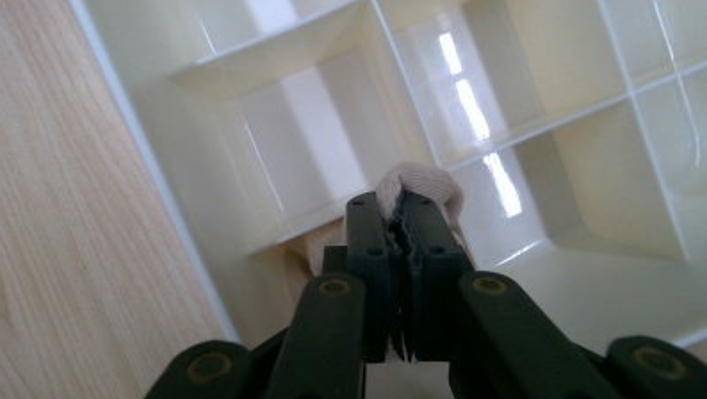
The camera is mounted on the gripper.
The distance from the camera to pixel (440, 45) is 16.0 cm.
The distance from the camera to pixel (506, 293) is 6.8 cm.
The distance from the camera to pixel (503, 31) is 16.0 cm.
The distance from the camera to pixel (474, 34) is 16.0 cm.
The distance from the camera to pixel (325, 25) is 12.9 cm.
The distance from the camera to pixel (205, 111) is 13.9 cm.
